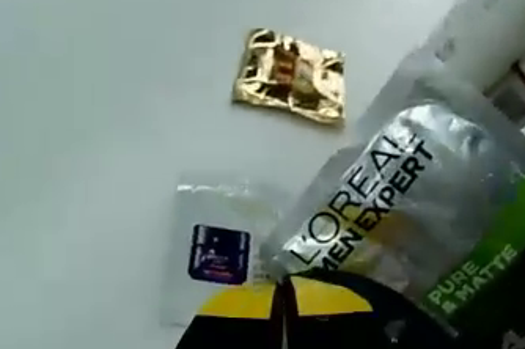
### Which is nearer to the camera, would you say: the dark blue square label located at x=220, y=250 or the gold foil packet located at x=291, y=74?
I'd say the dark blue square label.

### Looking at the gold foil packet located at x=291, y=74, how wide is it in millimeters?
About 62 millimeters across.

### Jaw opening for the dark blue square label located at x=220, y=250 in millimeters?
The dark blue square label located at x=220, y=250: about 23 millimeters.

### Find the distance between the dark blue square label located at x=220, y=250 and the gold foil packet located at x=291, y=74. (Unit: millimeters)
approx 105 millimeters

